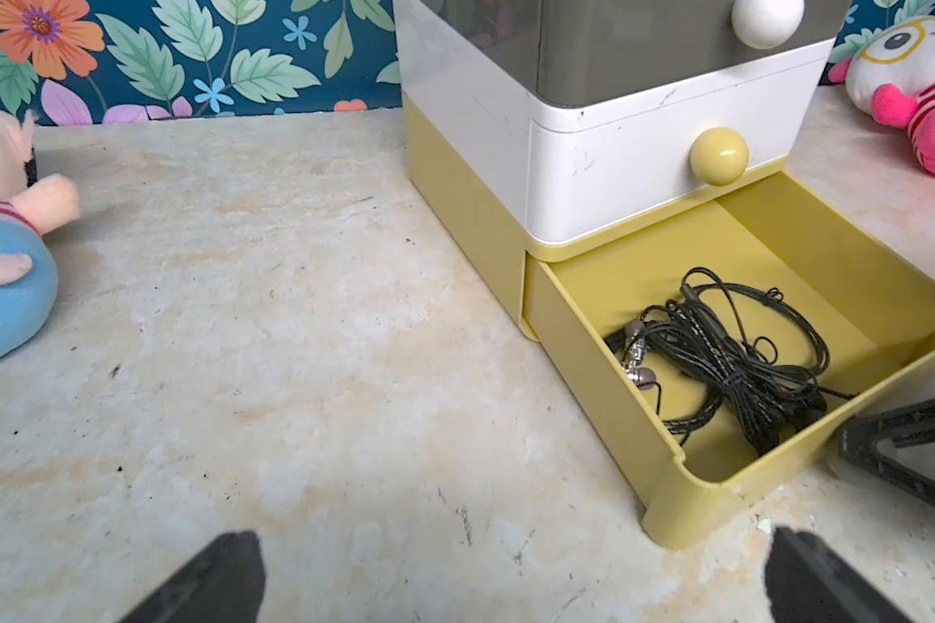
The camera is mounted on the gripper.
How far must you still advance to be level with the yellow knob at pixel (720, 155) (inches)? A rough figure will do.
8 inches
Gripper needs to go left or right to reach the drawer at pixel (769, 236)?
Right
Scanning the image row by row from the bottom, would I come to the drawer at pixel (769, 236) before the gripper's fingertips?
No
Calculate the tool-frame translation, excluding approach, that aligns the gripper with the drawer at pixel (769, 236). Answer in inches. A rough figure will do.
Right: 7 inches, down: 3 inches
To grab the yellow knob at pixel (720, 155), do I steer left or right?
Right
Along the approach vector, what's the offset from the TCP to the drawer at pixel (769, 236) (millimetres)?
281 millimetres
